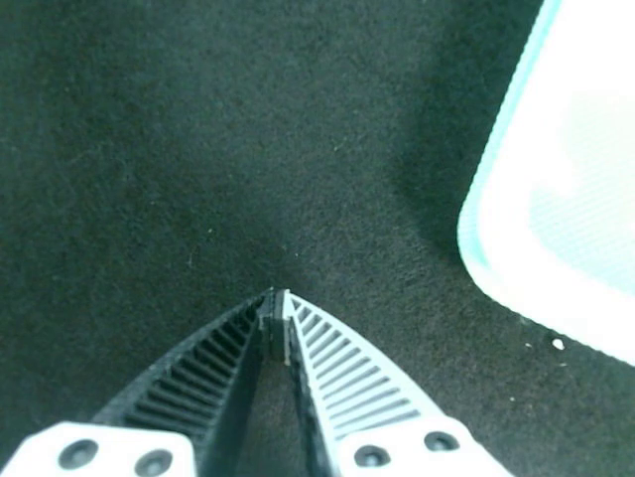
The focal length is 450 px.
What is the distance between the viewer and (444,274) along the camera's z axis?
15.1cm

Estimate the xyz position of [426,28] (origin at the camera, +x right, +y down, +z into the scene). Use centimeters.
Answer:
(3.8, -7.4, 15.9)

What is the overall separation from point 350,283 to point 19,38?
151mm

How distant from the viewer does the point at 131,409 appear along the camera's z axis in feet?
0.284

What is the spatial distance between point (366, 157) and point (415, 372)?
0.075 m

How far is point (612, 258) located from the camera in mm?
149

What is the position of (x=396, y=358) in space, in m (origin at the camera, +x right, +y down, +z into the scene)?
(0.026, 0.040, 0.150)

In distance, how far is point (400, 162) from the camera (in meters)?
0.156

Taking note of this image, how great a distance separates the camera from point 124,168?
0.521ft

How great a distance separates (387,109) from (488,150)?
0.038m

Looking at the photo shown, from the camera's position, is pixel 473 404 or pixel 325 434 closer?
pixel 325 434

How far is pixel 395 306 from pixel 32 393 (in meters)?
0.127

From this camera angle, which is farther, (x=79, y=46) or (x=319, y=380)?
(x=79, y=46)

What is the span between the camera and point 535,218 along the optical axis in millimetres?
151

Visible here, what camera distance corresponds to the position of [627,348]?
147 mm

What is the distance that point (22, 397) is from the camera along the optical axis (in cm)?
15.3

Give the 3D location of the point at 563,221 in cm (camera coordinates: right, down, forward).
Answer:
(8.2, -0.6, 15.1)

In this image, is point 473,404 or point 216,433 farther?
point 473,404

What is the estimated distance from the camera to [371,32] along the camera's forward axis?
0.161m

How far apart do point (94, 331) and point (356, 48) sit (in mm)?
134
